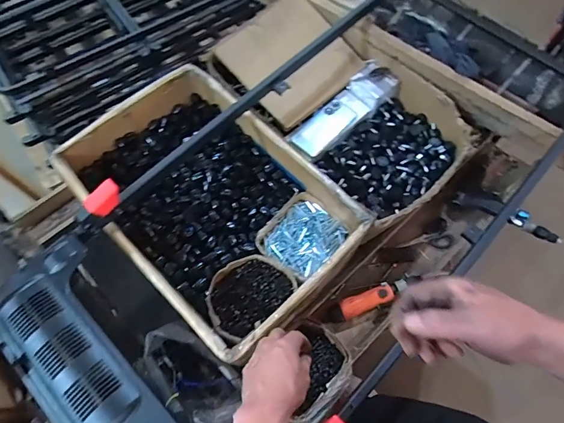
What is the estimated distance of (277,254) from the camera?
0.78m

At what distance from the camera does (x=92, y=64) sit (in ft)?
5.24

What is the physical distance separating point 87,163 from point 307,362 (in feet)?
1.88

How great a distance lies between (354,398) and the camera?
1.703 feet

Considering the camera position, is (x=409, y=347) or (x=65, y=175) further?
(x=65, y=175)

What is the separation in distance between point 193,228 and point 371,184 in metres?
0.40

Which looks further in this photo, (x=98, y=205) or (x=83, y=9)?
(x=83, y=9)

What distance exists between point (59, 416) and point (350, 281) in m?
0.59

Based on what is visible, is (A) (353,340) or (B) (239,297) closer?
(B) (239,297)

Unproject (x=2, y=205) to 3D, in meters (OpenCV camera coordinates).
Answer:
(-0.812, -0.017, 1.118)

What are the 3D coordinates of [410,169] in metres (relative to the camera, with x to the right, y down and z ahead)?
(0.291, -0.096, 0.870)

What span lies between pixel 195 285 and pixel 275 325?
8.35 inches

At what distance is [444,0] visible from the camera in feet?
2.85

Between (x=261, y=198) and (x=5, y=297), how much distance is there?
0.47 metres

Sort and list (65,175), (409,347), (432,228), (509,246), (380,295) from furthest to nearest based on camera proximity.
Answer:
(509,246)
(432,228)
(380,295)
(65,175)
(409,347)

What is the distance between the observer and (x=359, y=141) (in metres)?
0.90

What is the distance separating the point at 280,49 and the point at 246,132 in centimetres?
24.1

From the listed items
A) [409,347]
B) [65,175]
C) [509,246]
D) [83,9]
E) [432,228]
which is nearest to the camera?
[409,347]

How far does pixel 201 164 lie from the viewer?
0.83m

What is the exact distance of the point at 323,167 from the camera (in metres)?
0.87

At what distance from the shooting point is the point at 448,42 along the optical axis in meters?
0.83

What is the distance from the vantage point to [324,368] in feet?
2.36

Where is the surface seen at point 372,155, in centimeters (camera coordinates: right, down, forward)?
(20.9, -12.8, 88.8)
